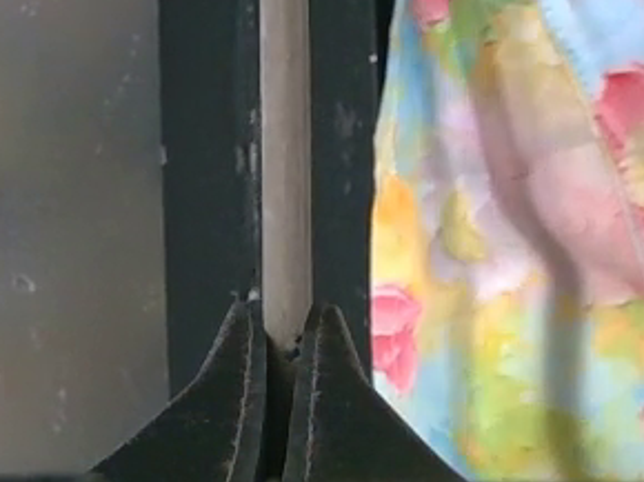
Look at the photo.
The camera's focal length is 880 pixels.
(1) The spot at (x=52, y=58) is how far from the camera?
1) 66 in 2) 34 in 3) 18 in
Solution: 3) 18 in
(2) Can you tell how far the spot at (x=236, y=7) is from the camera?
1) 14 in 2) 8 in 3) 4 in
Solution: 1) 14 in
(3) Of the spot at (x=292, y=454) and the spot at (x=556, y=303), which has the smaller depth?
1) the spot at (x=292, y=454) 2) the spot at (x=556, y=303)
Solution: 1) the spot at (x=292, y=454)
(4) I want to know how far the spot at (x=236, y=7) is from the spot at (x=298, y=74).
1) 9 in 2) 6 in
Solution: 1) 9 in
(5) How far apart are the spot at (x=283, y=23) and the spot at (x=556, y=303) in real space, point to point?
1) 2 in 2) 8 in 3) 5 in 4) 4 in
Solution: 3) 5 in
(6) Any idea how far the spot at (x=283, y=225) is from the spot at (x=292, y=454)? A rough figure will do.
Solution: 2 in
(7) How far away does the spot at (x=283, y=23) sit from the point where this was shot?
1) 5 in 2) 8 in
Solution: 1) 5 in
